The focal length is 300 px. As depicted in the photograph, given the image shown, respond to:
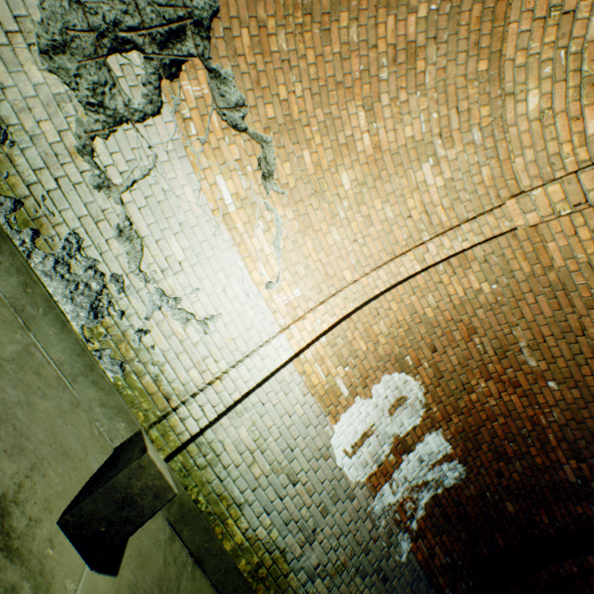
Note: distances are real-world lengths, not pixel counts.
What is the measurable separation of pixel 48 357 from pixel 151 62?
257cm

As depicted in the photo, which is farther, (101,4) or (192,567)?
(192,567)

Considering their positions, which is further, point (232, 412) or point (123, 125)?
point (232, 412)

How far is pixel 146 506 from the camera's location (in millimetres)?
1852

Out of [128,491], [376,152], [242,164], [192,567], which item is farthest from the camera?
[376,152]

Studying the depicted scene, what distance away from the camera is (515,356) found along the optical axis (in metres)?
3.93

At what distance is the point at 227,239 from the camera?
322cm

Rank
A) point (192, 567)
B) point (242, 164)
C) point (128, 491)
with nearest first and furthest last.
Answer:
point (128, 491)
point (192, 567)
point (242, 164)

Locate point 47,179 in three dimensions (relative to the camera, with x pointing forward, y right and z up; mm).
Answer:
(2295, -1926, 907)

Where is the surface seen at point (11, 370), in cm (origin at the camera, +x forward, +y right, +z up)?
(190, -182, -47)

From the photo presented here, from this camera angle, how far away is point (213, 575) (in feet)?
8.66

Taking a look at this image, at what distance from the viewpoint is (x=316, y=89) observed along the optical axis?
10.9 ft

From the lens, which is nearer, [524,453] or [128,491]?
[128,491]

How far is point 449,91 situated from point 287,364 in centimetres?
347

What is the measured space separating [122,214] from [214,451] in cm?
239

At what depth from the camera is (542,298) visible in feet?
11.7

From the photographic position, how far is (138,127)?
8.55 feet

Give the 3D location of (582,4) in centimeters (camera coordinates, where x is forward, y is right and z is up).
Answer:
(232, 223, 229)

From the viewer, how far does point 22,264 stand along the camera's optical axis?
2176 mm

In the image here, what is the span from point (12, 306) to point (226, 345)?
1711 millimetres

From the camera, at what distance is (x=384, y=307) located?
4.02 metres

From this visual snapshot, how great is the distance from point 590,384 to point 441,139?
11.5 feet

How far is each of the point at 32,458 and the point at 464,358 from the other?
4.53m
